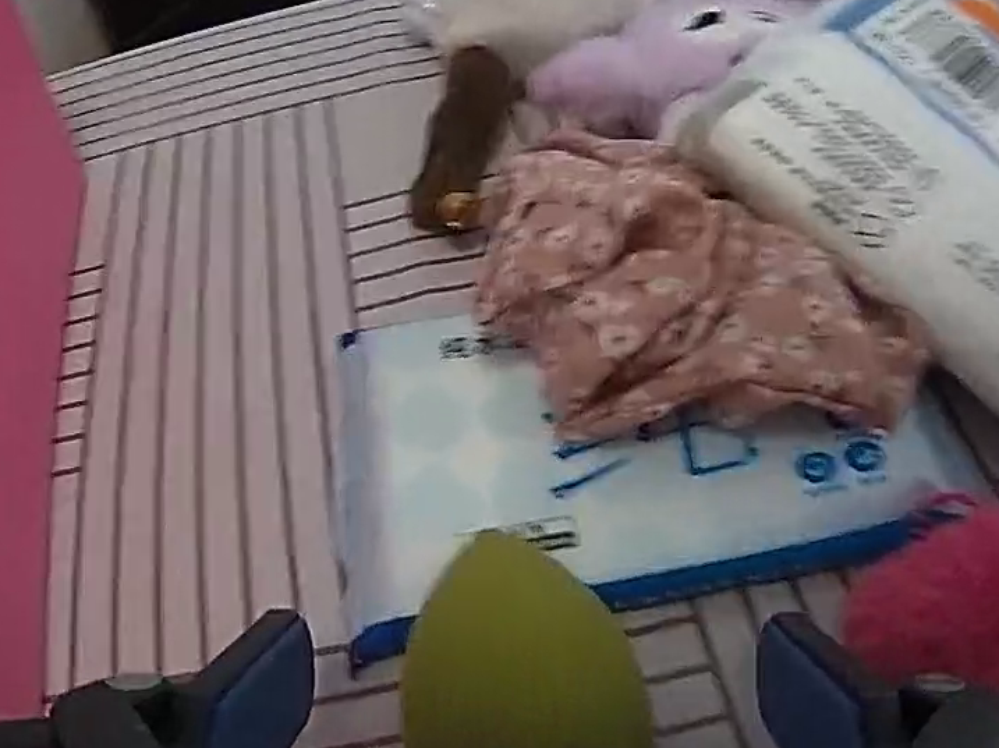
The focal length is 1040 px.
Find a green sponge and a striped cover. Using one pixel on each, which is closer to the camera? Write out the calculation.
Green sponge: at (528, 702), depth ≈ 15.3 cm
Striped cover: at (187, 311), depth ≈ 26.5 cm
Depths: 15.3 < 26.5
Answer: green sponge
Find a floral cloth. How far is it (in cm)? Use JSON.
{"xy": [661, 283], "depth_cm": 19.2}
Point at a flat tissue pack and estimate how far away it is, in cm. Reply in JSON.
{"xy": [493, 492], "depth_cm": 20.1}
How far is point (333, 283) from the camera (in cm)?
26.6
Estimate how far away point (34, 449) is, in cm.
22.4
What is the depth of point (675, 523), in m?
0.191
